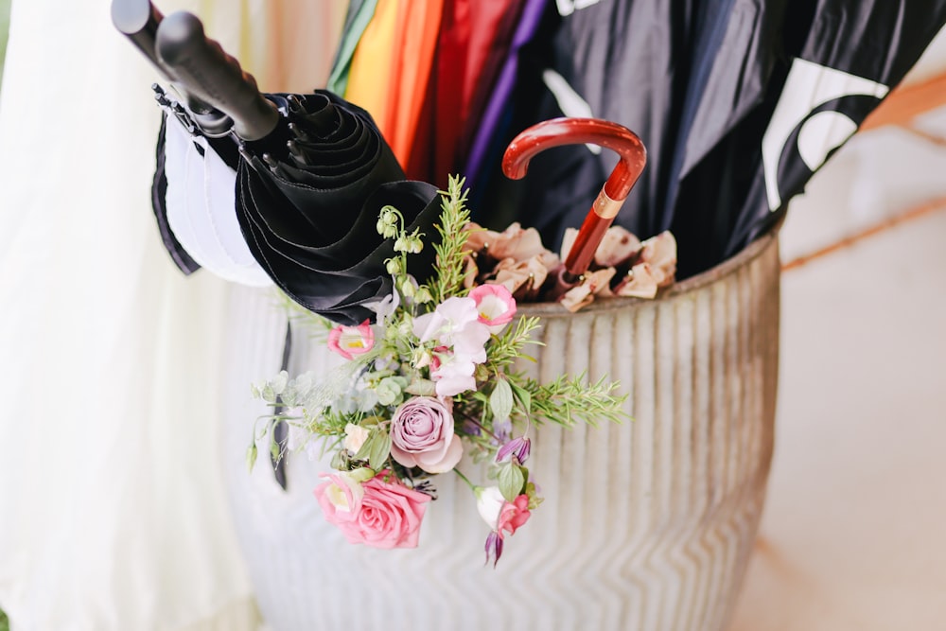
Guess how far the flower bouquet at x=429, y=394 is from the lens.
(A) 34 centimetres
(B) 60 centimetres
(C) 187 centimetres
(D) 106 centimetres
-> (D) 106 centimetres
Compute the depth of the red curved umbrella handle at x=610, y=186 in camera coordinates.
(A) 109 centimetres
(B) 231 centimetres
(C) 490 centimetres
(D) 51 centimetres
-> (A) 109 centimetres
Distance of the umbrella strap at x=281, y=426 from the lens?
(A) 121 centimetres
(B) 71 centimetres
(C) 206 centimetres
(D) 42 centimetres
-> (A) 121 centimetres
